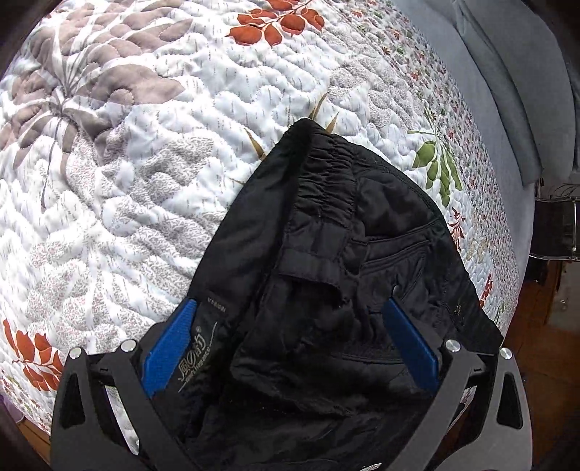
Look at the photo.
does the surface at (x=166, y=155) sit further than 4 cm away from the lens yes
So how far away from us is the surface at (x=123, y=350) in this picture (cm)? The depth of the surface at (x=123, y=350) is 5.8 cm.
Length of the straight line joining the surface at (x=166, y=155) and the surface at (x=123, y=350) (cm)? The Euclidean distance from the surface at (x=166, y=155) to the surface at (x=123, y=350) measures 9.1 cm.
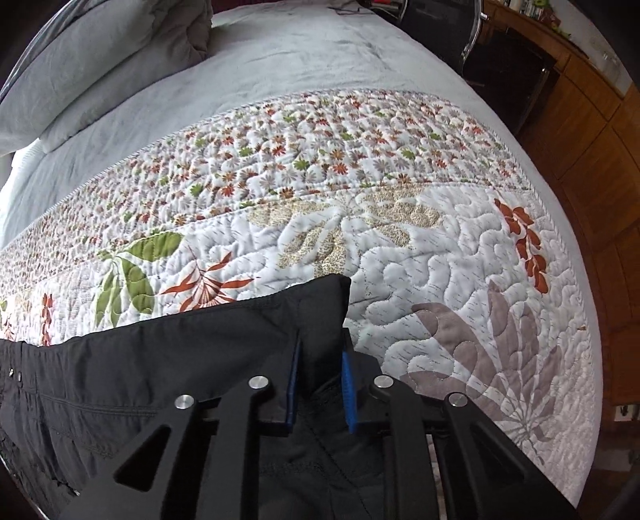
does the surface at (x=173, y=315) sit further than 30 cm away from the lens no
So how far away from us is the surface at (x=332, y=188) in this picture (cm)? The depth of the surface at (x=332, y=188) is 18.9 cm.
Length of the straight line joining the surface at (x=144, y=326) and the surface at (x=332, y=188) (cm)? The Euclidean distance from the surface at (x=144, y=326) to the surface at (x=332, y=188) measures 18.4 cm.
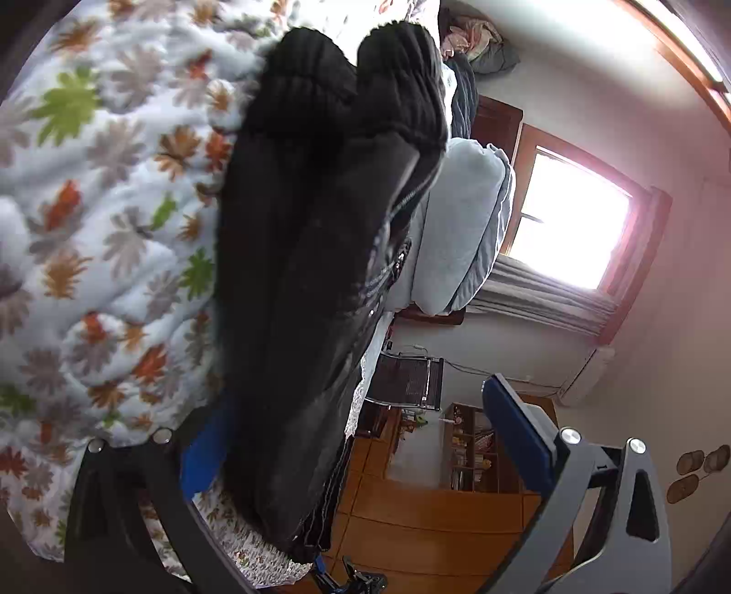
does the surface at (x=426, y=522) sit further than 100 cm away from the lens yes
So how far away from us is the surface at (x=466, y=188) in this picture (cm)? The depth of the surface at (x=466, y=188) is 81.9 cm.
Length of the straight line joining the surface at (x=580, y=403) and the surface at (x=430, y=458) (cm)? The Euclidean distance from the surface at (x=580, y=403) to the surface at (x=430, y=458) measures 203.7 cm.
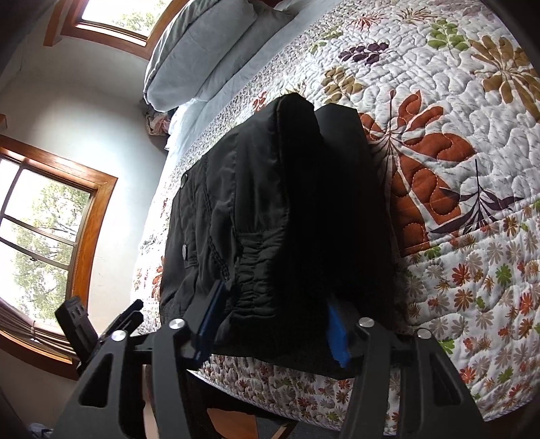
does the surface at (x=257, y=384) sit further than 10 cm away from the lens yes
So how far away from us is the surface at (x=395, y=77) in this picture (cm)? The depth of the surface at (x=395, y=77) is 15.2 cm.
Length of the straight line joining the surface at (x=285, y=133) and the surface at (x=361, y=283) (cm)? The Euclidean distance from the surface at (x=285, y=133) to the surface at (x=361, y=283) measures 9.7 cm.
